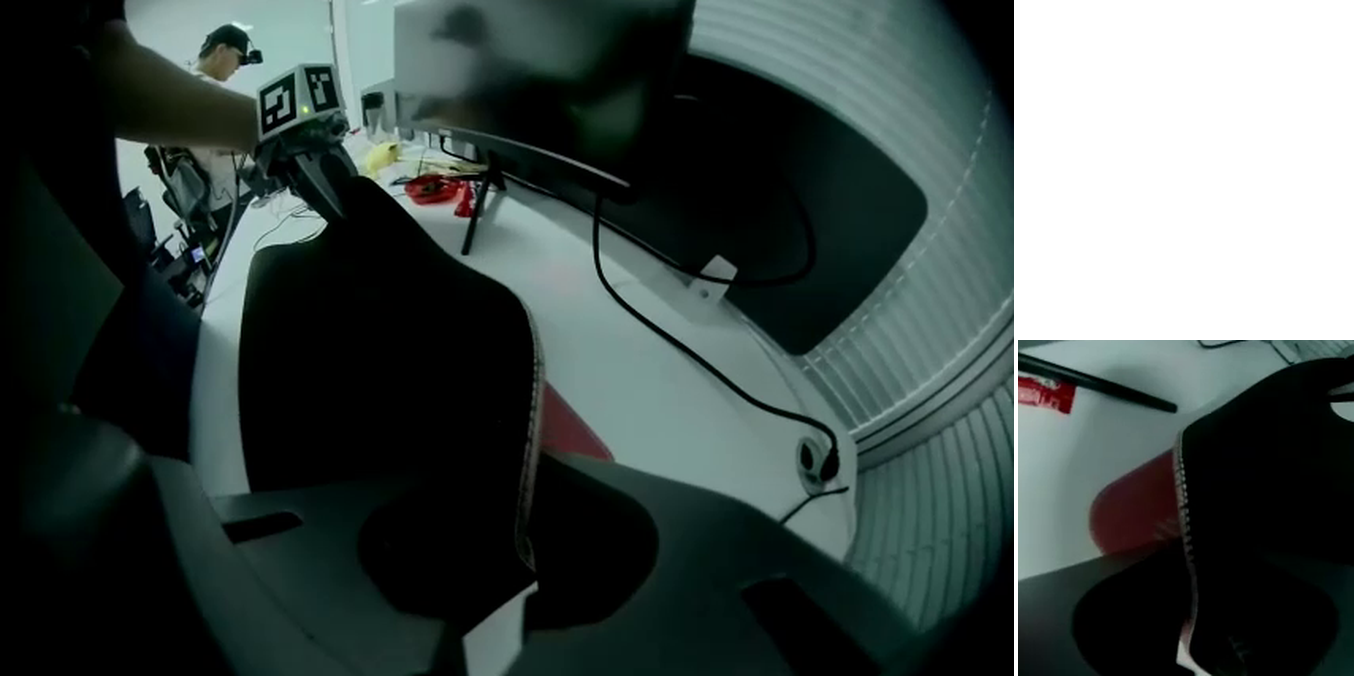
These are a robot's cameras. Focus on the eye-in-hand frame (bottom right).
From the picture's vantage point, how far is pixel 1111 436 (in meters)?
0.162

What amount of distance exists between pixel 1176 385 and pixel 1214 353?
145 millimetres

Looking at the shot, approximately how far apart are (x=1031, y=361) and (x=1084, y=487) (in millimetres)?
121

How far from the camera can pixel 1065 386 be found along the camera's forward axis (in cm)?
15.2

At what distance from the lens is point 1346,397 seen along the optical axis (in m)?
0.232

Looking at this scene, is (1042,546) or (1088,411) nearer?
(1042,546)

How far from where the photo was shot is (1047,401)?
138 mm

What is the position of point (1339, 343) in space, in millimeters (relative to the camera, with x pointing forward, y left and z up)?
(405, -477, 456)

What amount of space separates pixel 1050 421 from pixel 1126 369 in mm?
109

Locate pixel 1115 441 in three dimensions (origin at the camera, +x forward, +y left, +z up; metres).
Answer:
(0.161, 0.058, 0.051)

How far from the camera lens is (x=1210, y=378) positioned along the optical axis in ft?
0.811

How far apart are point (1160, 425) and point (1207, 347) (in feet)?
0.721

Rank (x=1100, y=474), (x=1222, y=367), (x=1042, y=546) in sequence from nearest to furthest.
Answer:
(x=1042, y=546) < (x=1100, y=474) < (x=1222, y=367)

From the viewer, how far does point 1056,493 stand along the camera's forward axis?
0.132m

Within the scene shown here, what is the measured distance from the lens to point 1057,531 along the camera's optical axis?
12.6 centimetres

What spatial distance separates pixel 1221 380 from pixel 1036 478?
0.842 ft

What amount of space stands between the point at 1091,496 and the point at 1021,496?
47 millimetres

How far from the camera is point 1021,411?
133 mm

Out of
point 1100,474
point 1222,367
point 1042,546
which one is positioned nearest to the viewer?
point 1042,546

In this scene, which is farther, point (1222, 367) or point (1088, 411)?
point (1222, 367)

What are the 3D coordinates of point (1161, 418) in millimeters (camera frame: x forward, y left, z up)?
(188, 24, 85)

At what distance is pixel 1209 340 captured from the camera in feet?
0.967
